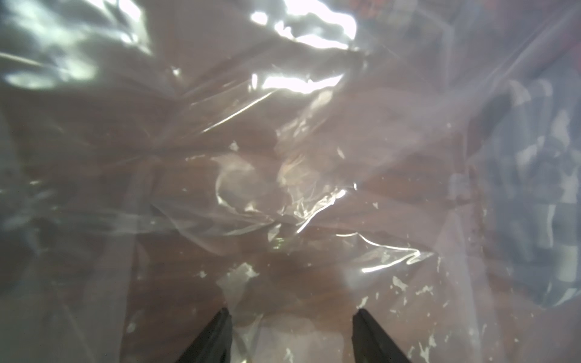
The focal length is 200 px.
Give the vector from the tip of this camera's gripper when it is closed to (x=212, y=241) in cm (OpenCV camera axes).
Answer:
(-4.0, -2.7, 0.9)

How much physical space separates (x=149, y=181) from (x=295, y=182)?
73 mm

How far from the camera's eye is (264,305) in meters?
0.112

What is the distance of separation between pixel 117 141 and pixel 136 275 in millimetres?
57

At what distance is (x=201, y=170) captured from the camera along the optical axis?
10.3cm

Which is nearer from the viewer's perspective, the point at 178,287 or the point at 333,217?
the point at 178,287

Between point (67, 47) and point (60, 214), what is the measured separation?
0.211 ft

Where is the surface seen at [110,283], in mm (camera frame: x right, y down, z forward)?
(-78, 37, 87)

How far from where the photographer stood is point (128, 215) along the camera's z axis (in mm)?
91

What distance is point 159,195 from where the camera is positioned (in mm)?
96

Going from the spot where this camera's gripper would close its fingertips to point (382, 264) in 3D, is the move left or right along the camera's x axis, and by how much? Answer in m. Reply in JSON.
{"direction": "right", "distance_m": 0.066}

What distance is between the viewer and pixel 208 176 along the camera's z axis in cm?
10.4

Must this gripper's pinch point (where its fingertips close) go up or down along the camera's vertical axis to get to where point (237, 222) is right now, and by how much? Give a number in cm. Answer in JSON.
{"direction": "up", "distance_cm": 3.5}

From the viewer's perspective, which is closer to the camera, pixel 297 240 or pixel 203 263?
pixel 203 263

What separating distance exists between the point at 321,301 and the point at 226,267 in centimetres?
6.2

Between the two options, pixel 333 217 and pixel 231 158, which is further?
pixel 333 217

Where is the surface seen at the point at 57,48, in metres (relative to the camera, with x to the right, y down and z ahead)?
(-0.094, -0.055, 0.082)

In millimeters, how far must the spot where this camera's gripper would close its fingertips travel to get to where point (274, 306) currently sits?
23

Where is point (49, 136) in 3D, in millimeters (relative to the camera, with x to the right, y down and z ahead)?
(-97, -21, 82)

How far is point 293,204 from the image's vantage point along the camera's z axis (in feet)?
0.399

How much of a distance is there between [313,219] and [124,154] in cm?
10.1

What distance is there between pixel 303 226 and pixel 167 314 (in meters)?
0.079

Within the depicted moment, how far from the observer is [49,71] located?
0.082 meters

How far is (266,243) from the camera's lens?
11.5 centimetres

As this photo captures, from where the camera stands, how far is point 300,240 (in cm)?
12.3
